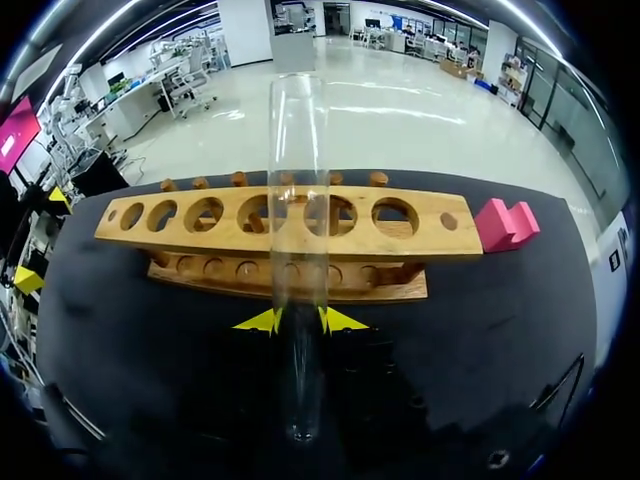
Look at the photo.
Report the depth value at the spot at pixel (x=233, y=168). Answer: 57.2 inches
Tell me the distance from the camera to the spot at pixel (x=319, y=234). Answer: 3.2 inches
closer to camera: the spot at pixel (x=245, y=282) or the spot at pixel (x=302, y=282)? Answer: The spot at pixel (x=302, y=282)
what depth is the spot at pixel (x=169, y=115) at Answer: 91.7 inches
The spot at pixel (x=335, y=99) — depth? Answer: 79.9 inches
